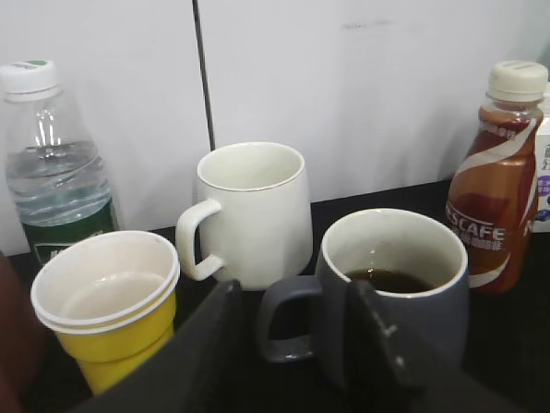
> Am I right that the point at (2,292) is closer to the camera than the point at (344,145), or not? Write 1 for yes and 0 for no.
1
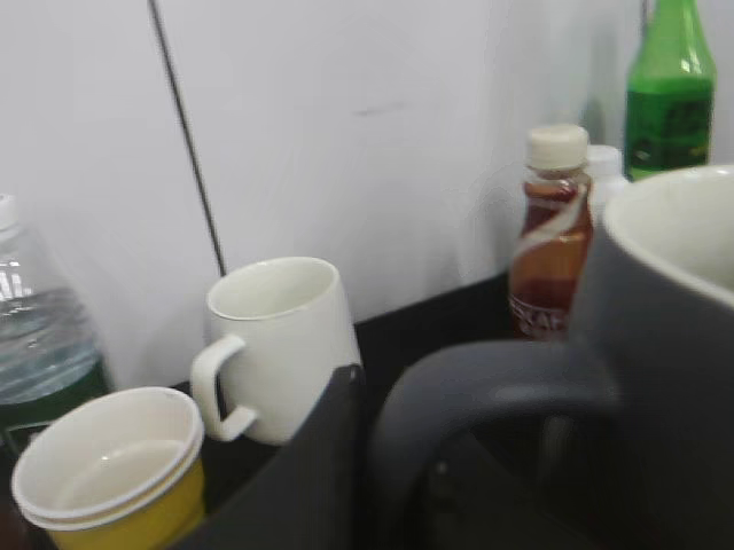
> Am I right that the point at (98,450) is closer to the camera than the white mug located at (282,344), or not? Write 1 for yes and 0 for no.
1
